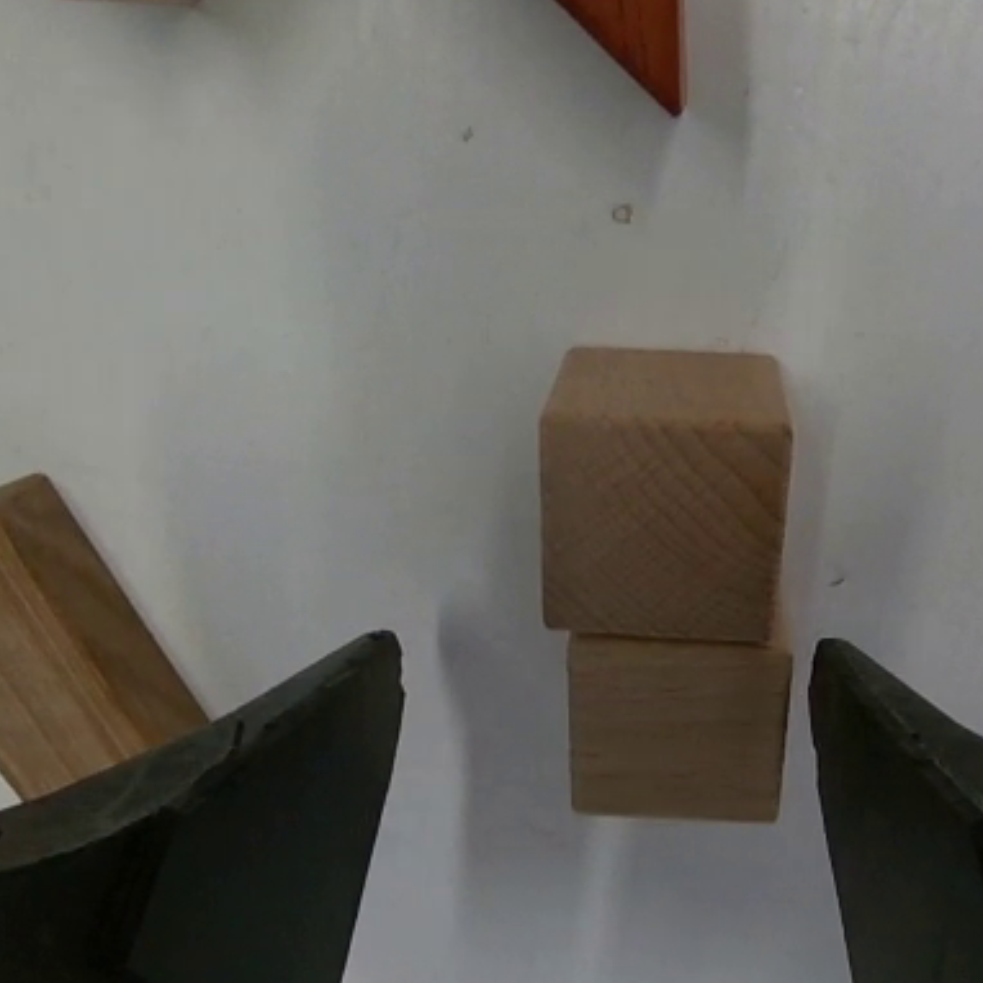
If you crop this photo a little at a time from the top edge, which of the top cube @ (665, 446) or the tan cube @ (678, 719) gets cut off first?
the top cube
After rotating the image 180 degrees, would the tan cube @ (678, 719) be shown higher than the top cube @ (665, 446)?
yes
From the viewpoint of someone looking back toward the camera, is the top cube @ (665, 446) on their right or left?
left
